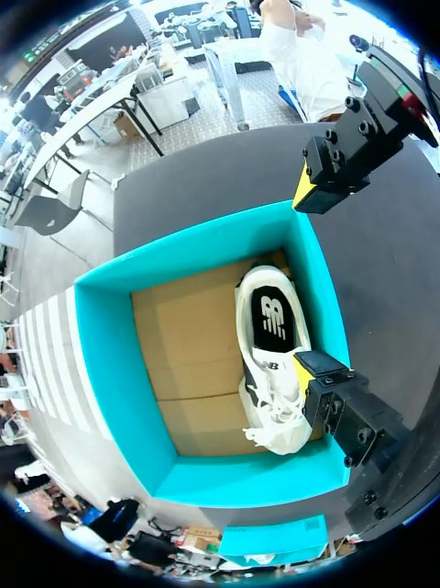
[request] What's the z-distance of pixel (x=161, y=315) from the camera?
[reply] roughly 31.9 centimeters
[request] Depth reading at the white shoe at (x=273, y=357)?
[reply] roughly 17.4 centimeters
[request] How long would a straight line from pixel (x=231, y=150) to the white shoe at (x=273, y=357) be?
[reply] roughly 41.0 centimeters
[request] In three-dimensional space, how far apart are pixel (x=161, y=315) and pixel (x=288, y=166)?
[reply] roughly 37.6 centimeters
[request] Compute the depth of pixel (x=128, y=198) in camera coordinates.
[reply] roughly 38.9 centimeters
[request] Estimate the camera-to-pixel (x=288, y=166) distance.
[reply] roughly 32.6 centimeters
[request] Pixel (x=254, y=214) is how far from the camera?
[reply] roughly 17.8 centimeters
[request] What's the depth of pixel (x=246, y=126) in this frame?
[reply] roughly 118.5 centimeters
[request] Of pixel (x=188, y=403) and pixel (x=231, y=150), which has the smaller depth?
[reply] pixel (x=188, y=403)
